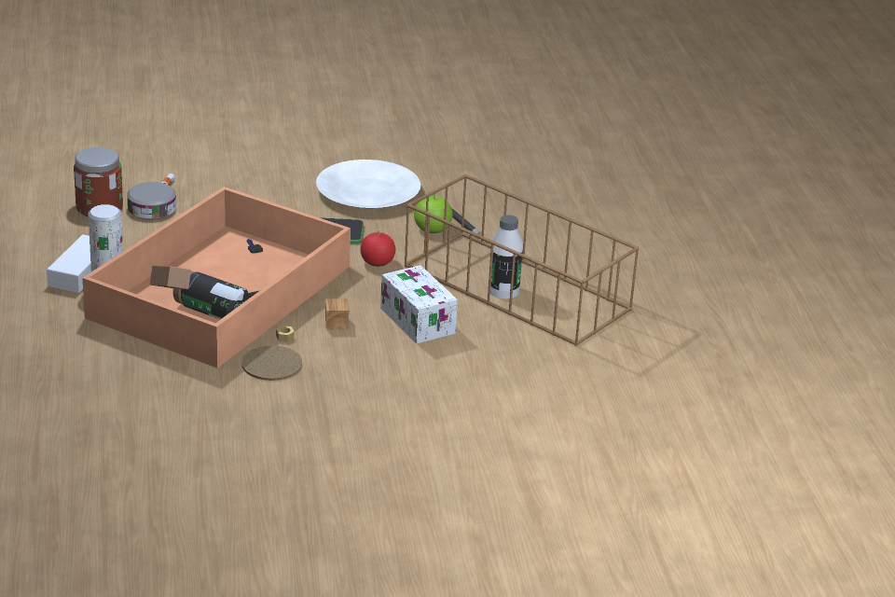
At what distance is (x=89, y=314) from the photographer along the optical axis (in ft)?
9.902

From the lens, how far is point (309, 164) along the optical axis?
3528mm

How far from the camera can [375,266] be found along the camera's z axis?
10.511ft

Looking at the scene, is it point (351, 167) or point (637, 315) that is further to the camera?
point (351, 167)

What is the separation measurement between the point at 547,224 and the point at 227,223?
56.4cm

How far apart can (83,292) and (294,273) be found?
1.099 ft

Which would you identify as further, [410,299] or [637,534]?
[410,299]

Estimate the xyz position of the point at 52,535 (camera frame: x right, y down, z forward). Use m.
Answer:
(-0.532, 0.320, 2.550)

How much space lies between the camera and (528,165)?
3.569 m

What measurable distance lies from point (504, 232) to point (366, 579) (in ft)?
2.580

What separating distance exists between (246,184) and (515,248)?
23.84 inches

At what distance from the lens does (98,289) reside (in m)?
2.982

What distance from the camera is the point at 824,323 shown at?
10.256ft

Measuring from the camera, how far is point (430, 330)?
9.875 feet

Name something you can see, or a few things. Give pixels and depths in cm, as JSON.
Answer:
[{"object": "block", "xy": [71, 267], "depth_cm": 309.6}, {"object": "jar", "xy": [211, 296], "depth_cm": 300.6}]

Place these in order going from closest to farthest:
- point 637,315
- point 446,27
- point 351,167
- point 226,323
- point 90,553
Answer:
point 90,553
point 226,323
point 637,315
point 351,167
point 446,27

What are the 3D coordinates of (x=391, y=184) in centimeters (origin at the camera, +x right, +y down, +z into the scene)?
(-10.3, -20.9, 346.8)

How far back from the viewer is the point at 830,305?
3177mm
